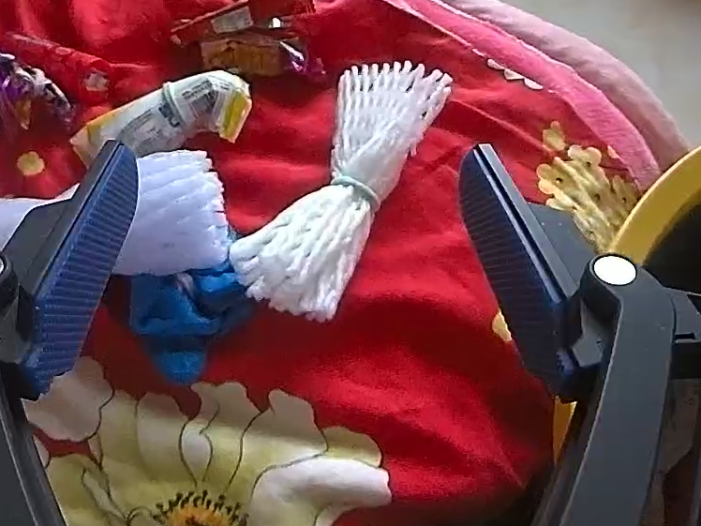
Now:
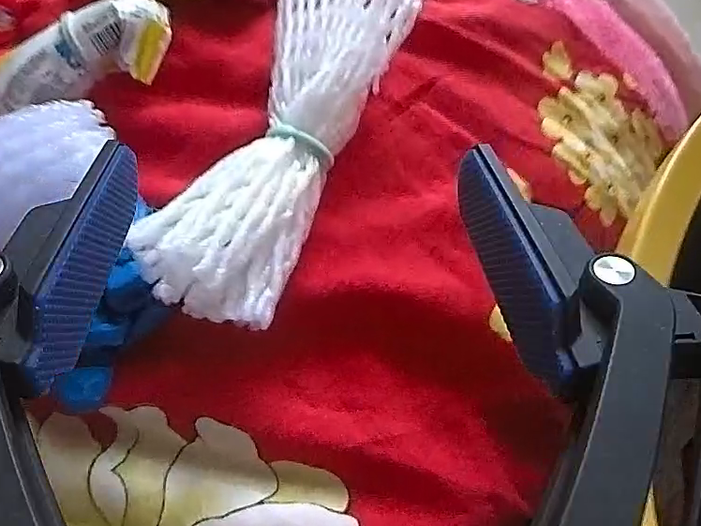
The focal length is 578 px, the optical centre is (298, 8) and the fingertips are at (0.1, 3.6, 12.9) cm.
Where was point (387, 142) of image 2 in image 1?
[419, 193]
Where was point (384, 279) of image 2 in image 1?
[414, 292]
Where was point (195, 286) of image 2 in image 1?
[284, 283]
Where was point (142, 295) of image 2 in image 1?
[237, 296]
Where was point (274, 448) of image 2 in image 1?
[327, 415]
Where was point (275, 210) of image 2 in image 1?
[339, 236]
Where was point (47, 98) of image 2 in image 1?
[150, 149]
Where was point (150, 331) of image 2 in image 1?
[240, 322]
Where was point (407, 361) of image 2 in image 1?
[430, 353]
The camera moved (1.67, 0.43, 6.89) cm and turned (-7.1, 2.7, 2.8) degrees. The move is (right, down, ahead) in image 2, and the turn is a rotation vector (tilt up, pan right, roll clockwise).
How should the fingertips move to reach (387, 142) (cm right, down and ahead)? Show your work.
Same point in image 1: (419, 193)
Lens distortion: too large to triangulate
Depth ~ 20.9 cm
Right of the camera ~ 3.3 cm
Down from the camera ~ 5.0 cm
Offset = (right, down, depth) - fingertips = (3.3, 5.0, 20.9) - (0.1, 3.6, 12.9) = (3.2, 1.4, 8.0) cm
Between the fingers? no
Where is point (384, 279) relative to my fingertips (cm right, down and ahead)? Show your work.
Same point in image 1: (414, 292)
Lens distortion: too large to triangulate
Depth ~ 16.5 cm
Right of the camera ~ 2.7 cm
Down from the camera ~ 8.5 cm
Offset = (right, down, depth) - fingertips = (2.7, 8.5, 16.5) - (0.1, 3.6, 12.9) = (2.6, 4.9, 3.6) cm
Between the fingers? no
